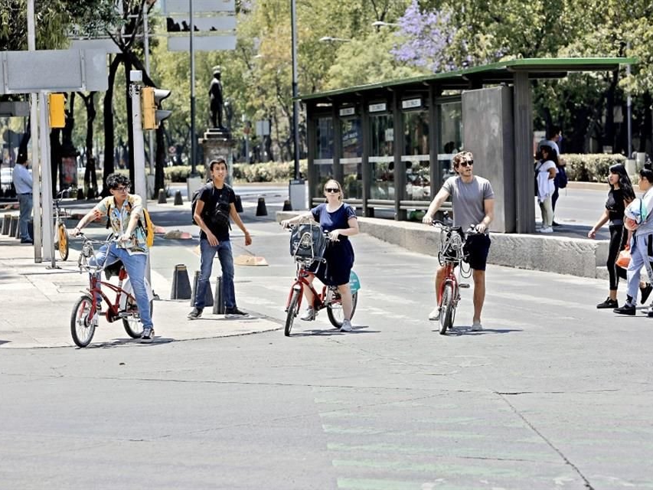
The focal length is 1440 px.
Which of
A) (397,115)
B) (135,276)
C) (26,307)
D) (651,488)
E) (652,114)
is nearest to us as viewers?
(651,488)

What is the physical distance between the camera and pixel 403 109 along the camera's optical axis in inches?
1095

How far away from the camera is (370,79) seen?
7317 centimetres

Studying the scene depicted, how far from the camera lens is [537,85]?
59305 mm

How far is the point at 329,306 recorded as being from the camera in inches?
558

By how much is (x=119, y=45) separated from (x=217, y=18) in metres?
5.18

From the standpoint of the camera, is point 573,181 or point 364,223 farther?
point 573,181

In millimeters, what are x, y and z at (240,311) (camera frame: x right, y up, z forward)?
(-938, -733, 15719)

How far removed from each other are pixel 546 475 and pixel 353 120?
23.8 meters

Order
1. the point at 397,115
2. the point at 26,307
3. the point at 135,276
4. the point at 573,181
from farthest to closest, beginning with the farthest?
the point at 573,181, the point at 397,115, the point at 26,307, the point at 135,276

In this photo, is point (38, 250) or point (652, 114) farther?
point (652, 114)

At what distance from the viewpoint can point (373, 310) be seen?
16.3 m

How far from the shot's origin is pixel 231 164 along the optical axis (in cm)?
5259

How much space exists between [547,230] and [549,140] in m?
2.33

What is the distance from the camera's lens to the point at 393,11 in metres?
78.3

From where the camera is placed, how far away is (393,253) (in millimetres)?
25991

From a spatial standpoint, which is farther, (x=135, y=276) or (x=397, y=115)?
(x=397, y=115)

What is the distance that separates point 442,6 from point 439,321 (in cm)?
4527

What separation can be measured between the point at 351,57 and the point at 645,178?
61054 millimetres

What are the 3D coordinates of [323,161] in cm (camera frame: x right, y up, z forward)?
(-7, 187, 3241)

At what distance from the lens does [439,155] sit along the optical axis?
26.1 meters

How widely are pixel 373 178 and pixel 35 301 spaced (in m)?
13.1

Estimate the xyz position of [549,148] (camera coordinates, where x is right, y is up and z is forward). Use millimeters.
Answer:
(3735, 1624, 24048)
